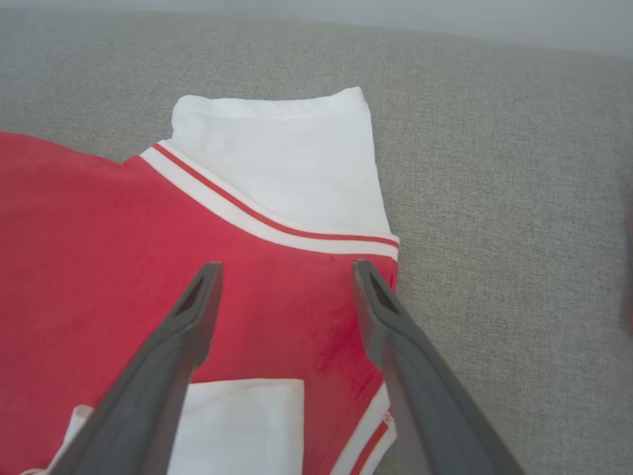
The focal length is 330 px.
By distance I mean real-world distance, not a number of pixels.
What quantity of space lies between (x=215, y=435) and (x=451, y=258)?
14.4 cm

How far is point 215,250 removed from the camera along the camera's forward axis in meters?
0.175

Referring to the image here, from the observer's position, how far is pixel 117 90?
0.792 ft

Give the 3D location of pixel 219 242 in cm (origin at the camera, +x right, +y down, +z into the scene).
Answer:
(-5.4, 0.3, 17.7)

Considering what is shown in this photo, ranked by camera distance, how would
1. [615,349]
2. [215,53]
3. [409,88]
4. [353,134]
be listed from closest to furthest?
1. [615,349]
2. [353,134]
3. [409,88]
4. [215,53]

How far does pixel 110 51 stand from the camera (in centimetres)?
27.0

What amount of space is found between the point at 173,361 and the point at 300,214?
0.408ft

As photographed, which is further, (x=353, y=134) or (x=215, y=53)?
(x=215, y=53)

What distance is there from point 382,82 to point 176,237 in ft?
0.580

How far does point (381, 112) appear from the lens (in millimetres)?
224

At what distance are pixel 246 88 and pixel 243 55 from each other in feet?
0.145

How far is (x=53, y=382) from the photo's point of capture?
148 mm

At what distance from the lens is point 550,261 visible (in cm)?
17.3

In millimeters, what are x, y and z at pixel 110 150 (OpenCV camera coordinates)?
(-137, -59, 211)

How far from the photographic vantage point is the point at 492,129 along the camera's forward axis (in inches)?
8.48

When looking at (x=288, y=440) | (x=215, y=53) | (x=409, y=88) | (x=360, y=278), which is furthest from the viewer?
(x=215, y=53)

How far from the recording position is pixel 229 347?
151 millimetres

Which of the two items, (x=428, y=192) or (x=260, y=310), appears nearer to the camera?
(x=260, y=310)

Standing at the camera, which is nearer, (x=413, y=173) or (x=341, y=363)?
(x=341, y=363)

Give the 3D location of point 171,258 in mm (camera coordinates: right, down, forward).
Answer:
(-80, 12, 173)

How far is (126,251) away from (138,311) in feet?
0.119

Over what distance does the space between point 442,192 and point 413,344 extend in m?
0.138

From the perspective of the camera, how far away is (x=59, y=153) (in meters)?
0.210
